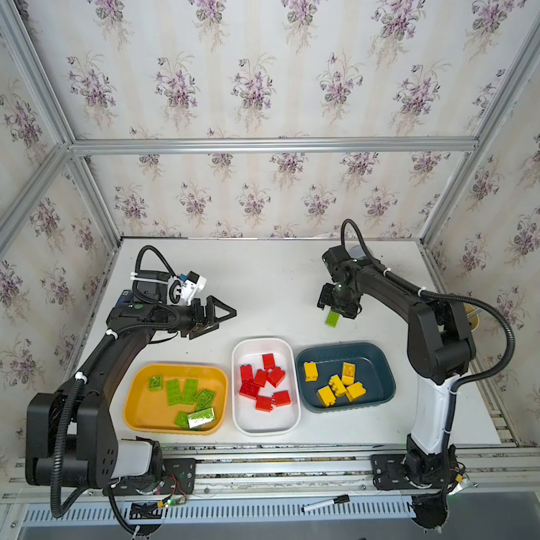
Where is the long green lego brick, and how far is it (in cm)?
(173, 386), 86.6 cm
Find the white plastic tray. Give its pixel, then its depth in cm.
(266, 370), 89.9 cm
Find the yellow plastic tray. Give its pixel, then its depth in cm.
(146, 410), 83.3 cm
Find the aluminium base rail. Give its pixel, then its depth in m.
(312, 490), 0.733 m
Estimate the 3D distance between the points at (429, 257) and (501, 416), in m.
0.596
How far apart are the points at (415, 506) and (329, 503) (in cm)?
18.7
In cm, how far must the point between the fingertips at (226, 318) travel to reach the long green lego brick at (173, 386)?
24.6
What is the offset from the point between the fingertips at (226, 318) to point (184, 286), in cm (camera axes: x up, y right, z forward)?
7.9, -9.5, -2.4
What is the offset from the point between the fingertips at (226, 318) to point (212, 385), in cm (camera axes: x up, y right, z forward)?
-19.0, -4.5, 7.6
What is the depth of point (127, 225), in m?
1.234
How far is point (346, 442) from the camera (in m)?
0.798
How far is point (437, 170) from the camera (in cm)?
108.5
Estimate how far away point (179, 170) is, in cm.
110.2
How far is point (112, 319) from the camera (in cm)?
59.3
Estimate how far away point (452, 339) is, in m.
0.554
